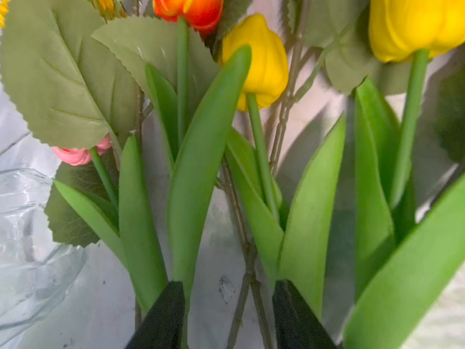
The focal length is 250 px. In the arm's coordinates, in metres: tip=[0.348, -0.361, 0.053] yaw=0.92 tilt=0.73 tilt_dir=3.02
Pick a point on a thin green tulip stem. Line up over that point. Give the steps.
Thin green tulip stem: at (411, 112)
Where the gripper would land: (256, 256)
Error right in the image: about 0.067 m
Error up in the image: about 0.059 m
Image right, in the arm's axes = (cos(yaw), sin(yaw)) = (cos(0.92), sin(0.92)) = (0.606, 0.796)
Image up, in the arm's axes = (-sin(yaw), cos(yaw)) = (-0.796, 0.606)
Move = error right * image right + error up * image up = 0.067 * (0.606, 0.796) + 0.059 * (-0.796, 0.606) = (-0.006, 0.089) m
Target = tip + move = (0.348, -0.361) + (-0.006, 0.089) = (0.342, -0.272) m
Length of the move = sqrt((-0.006)^2 + 0.089^2) = 0.089 m
Lined up before moving (within 0.02 m)? 0.089 >= 0.02, so no
